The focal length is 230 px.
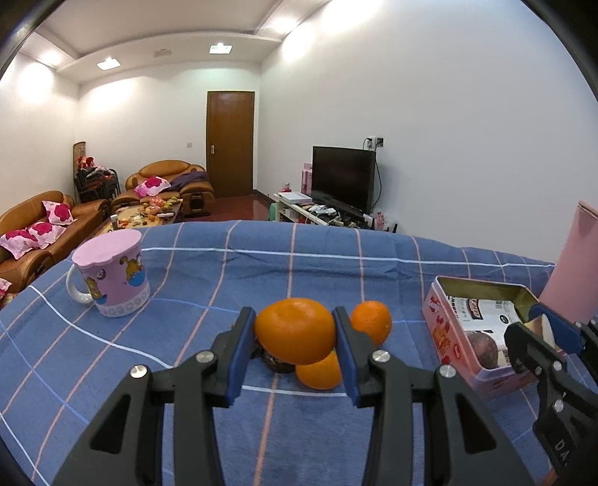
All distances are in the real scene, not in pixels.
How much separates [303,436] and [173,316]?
0.606 ft

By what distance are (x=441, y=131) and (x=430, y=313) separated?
1.261m

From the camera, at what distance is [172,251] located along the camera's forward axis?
12.20 inches

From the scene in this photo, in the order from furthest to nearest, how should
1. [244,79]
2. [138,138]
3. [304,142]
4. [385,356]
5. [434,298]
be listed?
[244,79], [138,138], [304,142], [434,298], [385,356]

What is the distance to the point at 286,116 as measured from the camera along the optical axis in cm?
268.6

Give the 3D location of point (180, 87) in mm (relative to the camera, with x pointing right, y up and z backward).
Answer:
(-1973, 2967, -2858)

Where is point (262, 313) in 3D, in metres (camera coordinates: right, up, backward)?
(-0.014, -0.028, -0.108)

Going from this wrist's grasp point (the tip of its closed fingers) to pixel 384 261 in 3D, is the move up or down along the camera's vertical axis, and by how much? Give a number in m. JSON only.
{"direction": "up", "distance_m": 0.028}

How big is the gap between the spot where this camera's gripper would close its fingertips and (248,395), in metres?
0.086

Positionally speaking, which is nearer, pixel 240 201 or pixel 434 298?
pixel 434 298

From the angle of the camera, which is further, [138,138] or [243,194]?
[243,194]

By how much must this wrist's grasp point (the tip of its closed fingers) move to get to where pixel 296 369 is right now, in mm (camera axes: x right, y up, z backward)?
(4, -53, -32)

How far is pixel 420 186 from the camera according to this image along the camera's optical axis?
119.7cm

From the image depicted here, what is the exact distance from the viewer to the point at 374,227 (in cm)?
137.3

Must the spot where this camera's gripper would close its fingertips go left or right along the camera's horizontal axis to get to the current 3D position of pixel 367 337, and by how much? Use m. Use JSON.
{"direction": "right", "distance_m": 0.032}

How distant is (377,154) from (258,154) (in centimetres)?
302.0

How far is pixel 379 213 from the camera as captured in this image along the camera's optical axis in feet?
4.760

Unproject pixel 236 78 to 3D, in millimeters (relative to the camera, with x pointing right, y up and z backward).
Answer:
(-1036, 3283, -3210)

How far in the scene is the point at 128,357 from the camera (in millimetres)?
162

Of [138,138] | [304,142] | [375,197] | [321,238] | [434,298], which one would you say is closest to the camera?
[434,298]

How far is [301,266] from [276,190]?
3.248 meters

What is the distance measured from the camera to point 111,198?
2.724 metres

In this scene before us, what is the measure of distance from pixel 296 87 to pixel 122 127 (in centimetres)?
303.1

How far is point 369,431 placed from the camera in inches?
4.93

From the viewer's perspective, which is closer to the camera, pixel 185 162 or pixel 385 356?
pixel 385 356

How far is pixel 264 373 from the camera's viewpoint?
0.579ft

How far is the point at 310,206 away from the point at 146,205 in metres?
1.443
